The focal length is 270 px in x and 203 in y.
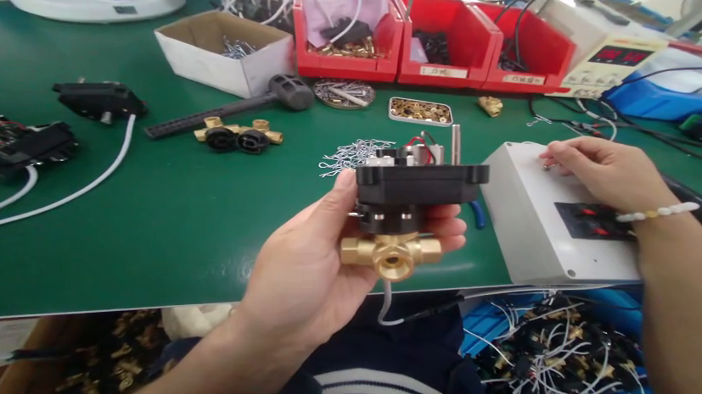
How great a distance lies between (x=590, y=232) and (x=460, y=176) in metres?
0.22

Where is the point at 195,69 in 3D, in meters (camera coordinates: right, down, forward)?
(-0.213, -0.236, 0.373)

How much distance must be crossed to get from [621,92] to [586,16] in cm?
20.2

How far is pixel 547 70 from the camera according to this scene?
45.2 cm

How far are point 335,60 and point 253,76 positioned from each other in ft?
0.42

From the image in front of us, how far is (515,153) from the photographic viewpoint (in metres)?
0.29

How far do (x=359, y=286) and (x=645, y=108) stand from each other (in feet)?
2.34

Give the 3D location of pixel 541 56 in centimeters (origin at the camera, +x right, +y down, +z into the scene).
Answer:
(36.4, -35.8, 46.4)

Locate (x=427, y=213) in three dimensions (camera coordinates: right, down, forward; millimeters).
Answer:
(39, 11, 134)

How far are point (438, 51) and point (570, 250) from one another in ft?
1.84

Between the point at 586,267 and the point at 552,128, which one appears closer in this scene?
the point at 586,267

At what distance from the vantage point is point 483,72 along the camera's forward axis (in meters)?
0.43

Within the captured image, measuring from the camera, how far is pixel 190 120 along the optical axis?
1.112 ft

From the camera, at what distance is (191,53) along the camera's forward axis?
349 millimetres

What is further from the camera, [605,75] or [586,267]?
[605,75]

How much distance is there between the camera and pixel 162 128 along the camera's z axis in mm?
327

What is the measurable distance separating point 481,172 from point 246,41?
20.03 inches

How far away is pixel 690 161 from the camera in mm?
440

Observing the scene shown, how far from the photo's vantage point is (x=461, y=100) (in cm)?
46.7

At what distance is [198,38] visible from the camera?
1.306 ft
